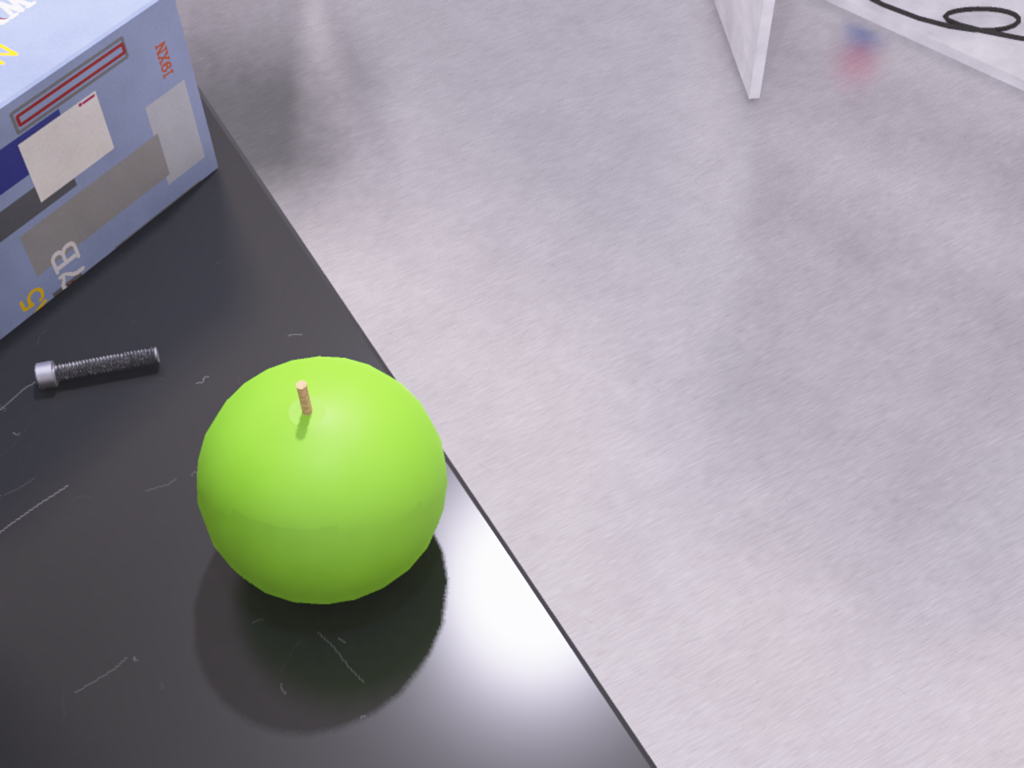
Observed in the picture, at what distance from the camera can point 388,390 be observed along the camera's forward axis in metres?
0.330

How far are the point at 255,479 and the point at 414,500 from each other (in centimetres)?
3.8

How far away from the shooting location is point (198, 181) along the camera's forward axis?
45.0 cm

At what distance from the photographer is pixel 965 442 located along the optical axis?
55.43 inches

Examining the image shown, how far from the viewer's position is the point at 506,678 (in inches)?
13.29

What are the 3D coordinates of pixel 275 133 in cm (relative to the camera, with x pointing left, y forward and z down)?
(30.5, 173.0, -32.3)

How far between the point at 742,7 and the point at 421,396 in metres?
0.691

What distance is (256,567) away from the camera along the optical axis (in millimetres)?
320

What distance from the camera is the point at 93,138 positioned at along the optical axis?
401 mm

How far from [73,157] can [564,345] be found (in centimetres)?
111.9

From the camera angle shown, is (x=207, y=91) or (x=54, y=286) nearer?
(x=54, y=286)

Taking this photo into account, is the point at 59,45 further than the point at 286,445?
Yes

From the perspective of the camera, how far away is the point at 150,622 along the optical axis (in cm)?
34.9

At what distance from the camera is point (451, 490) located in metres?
0.373

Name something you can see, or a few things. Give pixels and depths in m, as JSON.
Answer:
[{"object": "bolt", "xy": [93, 366], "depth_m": 0.396}]

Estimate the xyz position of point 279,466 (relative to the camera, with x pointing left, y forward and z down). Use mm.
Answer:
(54, 312, 19)

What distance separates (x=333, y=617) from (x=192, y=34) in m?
1.654

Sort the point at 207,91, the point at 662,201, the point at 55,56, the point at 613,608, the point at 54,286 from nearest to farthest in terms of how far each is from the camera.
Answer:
the point at 55,56 < the point at 54,286 < the point at 613,608 < the point at 662,201 < the point at 207,91
